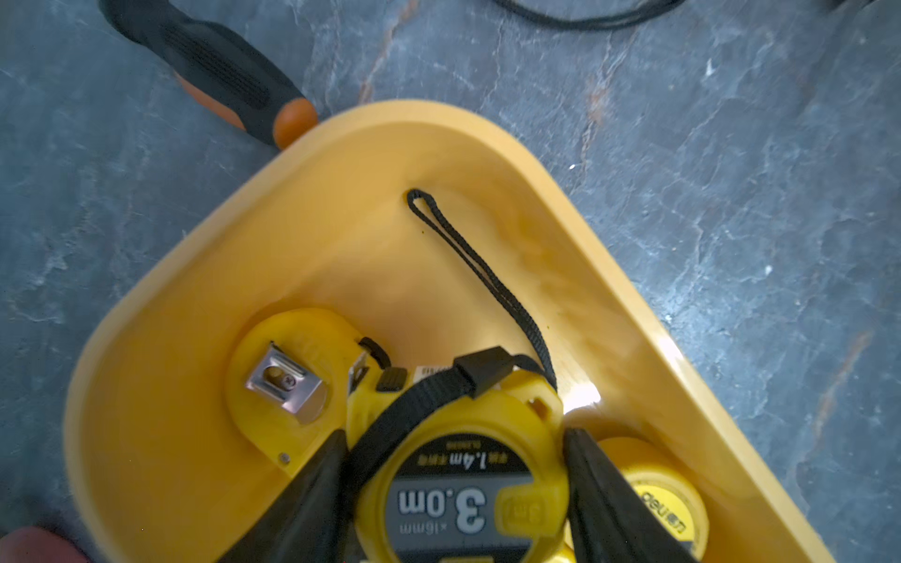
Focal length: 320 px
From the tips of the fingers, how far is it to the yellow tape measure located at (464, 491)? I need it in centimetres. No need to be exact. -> 2 cm, roughly.
